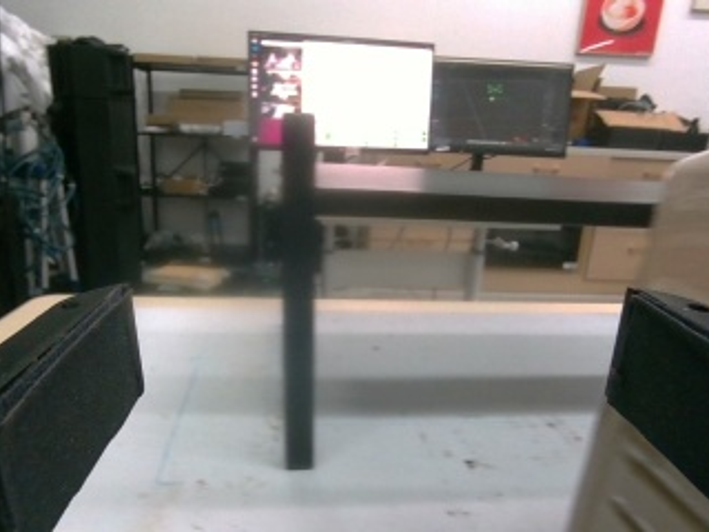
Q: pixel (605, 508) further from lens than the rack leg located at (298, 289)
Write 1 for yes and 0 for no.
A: 0
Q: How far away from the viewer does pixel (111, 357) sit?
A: approx. 0.08 meters
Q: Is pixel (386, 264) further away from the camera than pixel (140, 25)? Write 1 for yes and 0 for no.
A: 0
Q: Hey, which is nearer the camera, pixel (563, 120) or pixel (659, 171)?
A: pixel (563, 120)
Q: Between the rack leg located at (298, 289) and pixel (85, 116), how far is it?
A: approx. 2.23 meters
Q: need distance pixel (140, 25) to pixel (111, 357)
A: approx. 3.30 meters
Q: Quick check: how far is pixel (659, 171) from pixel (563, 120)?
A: approx. 1.37 meters
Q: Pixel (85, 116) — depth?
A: approx. 2.01 meters
